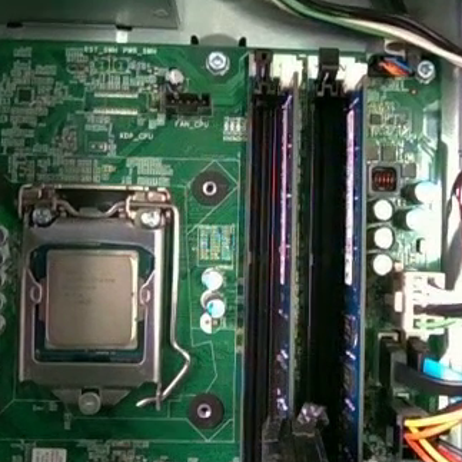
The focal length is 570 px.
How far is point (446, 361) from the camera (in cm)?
19.9
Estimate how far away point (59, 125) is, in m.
0.192
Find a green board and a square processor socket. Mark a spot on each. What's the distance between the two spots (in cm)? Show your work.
Green board: pixel (75, 115), depth ≈ 19.3 cm
Square processor socket: pixel (93, 283), depth ≈ 18.5 cm
Gap in the image plane ≈ 5.7 cm
Depth gap = 19.3 - 18.5 = 0.8 cm
Distance = √(gap in the image plane² + depth gap²) = √(5.7² + 0.8²) = 5.8 cm
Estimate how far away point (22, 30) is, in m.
0.200
